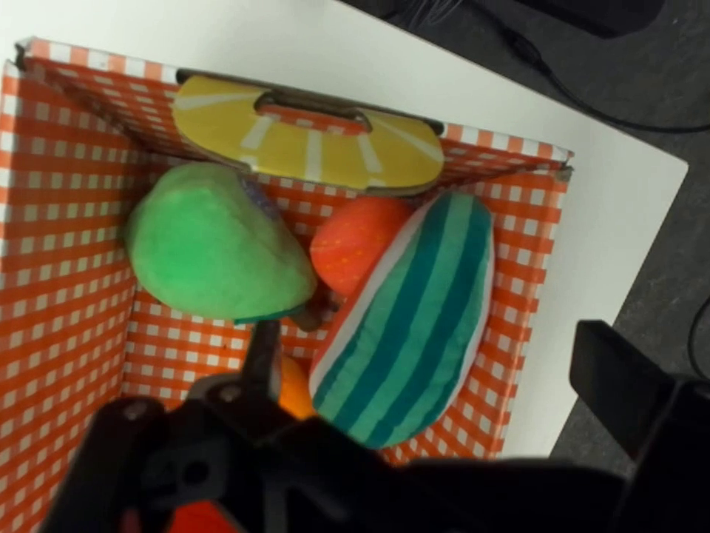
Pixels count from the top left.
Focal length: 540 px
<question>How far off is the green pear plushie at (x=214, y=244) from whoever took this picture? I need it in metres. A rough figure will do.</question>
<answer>Around 0.20 metres.</answer>
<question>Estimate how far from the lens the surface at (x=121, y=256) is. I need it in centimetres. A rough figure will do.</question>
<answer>That's 24 centimetres.</answer>
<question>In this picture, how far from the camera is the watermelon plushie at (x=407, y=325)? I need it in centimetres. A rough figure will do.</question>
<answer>It's about 19 centimetres away.</answer>
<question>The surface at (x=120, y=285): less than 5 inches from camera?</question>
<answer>no</answer>
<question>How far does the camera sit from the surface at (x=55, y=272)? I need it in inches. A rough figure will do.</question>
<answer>It's roughly 8 inches from the lens.</answer>
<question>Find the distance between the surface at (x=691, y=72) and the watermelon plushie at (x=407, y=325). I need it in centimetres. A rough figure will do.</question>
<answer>It's about 115 centimetres.</answer>
